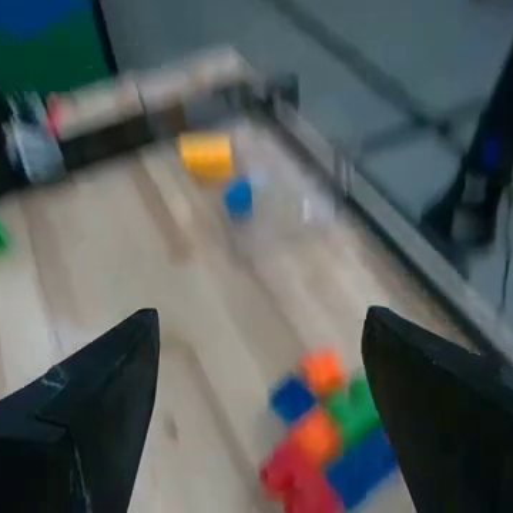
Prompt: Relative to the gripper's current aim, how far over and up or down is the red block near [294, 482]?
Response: Right 4.0 cm / down 23.1 cm

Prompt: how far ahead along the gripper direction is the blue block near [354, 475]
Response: 17.5 cm

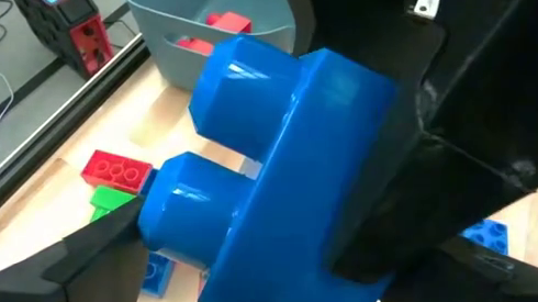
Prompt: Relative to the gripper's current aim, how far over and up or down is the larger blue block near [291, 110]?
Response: Right 0.4 cm / up 3.8 cm

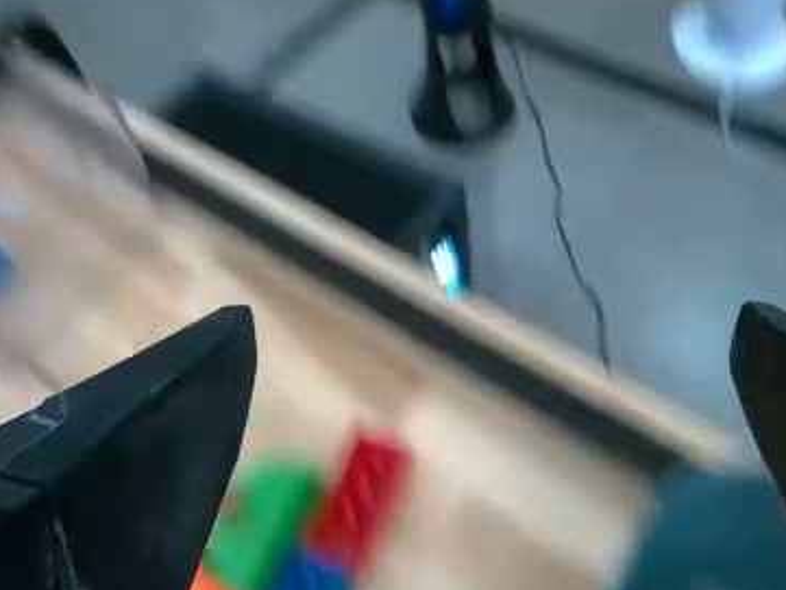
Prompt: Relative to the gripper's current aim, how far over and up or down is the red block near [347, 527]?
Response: Left 5.7 cm / down 20.2 cm

